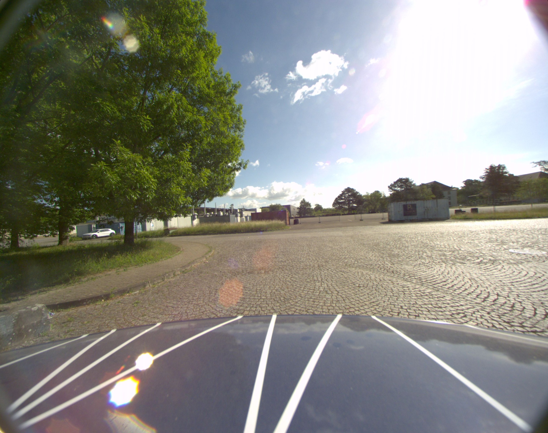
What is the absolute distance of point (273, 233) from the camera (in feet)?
66.3

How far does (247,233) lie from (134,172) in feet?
59.4

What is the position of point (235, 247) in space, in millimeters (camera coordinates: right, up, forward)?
(-2504, -1829, 12110)

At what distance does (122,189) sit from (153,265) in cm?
361

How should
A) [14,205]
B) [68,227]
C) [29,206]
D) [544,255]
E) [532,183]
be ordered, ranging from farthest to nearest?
1. [532,183]
2. [68,227]
3. [29,206]
4. [14,205]
5. [544,255]

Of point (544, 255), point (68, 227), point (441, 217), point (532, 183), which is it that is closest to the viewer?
point (544, 255)

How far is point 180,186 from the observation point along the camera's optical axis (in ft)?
21.9

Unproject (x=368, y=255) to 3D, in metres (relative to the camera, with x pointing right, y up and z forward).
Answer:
(3.68, -1.45, 7.57)

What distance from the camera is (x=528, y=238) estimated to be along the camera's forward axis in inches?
348

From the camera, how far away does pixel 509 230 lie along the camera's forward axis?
11424mm

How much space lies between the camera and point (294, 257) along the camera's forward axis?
8.15 m

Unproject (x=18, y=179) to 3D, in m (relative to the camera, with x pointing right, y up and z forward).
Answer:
(-9.61, 1.46, 7.20)

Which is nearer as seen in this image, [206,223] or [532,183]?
[206,223]

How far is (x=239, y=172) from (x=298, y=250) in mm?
5453

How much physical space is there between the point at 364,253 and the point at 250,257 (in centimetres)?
488

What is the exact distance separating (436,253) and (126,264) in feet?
36.7

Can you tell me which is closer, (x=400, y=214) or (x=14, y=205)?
(x=14, y=205)

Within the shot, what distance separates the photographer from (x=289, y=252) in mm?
9176

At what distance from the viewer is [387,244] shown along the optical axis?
31.5 ft

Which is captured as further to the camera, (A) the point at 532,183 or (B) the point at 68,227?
(A) the point at 532,183

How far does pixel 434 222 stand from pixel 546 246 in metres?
16.4

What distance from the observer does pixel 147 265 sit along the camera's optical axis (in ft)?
23.8

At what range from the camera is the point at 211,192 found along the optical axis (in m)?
11.2
